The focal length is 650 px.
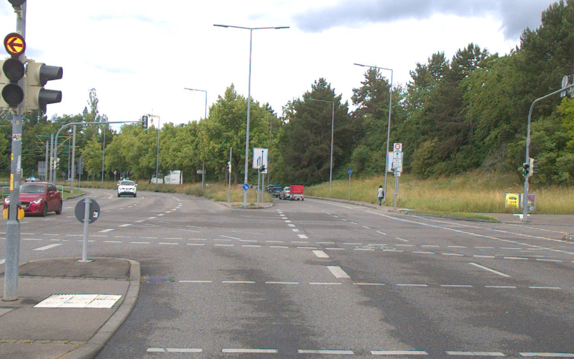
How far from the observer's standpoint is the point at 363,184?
259ft

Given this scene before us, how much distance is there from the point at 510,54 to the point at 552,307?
6406 centimetres

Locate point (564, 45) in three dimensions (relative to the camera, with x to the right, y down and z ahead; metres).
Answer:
(22.33, -10.29, 52.72)

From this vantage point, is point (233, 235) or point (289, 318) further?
point (233, 235)

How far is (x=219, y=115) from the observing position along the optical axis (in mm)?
62782

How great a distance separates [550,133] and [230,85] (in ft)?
96.6

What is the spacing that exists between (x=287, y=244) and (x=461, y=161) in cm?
5424

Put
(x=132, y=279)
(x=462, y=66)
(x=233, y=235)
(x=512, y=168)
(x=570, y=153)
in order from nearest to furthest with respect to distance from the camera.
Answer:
(x=132, y=279) → (x=233, y=235) → (x=570, y=153) → (x=512, y=168) → (x=462, y=66)

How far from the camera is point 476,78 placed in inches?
2682

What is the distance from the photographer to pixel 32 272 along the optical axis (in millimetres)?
10165

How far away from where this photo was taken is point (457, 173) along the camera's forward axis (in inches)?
2745

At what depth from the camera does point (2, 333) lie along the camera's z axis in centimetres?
634

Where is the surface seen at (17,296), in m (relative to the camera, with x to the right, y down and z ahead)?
(-3.30, 1.36, 7.92)

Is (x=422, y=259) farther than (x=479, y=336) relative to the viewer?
Yes

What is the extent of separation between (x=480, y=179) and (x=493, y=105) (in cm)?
688

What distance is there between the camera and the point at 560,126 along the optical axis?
50389mm

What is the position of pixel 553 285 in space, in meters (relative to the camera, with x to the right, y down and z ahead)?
(4.25, 1.61, 10.43)

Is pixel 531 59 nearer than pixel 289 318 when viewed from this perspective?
No

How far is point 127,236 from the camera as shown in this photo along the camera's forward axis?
18.4 m

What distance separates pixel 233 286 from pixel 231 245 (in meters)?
6.41

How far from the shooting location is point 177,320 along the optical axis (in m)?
7.34

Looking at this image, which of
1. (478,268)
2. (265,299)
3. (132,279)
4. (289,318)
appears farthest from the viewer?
(478,268)

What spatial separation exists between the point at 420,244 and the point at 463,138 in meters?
57.6
